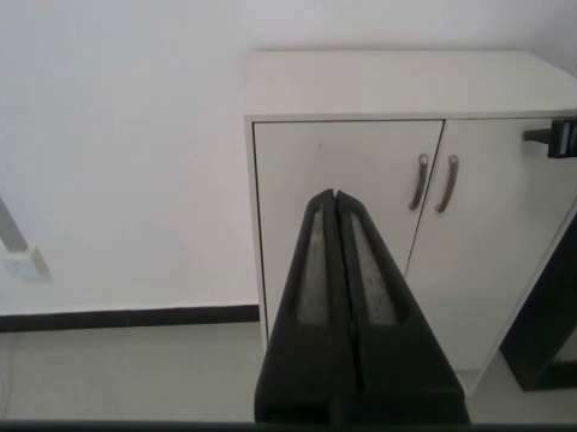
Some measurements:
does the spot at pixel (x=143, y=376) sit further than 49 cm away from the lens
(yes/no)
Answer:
yes
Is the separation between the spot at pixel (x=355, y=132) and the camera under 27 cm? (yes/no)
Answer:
no
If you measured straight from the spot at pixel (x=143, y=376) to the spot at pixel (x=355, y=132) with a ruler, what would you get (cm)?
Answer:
84.6 cm
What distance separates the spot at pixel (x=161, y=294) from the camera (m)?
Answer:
1.022 m
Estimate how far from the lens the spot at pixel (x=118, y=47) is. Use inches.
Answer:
25.9 in
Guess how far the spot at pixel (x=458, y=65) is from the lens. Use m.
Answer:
0.615 m
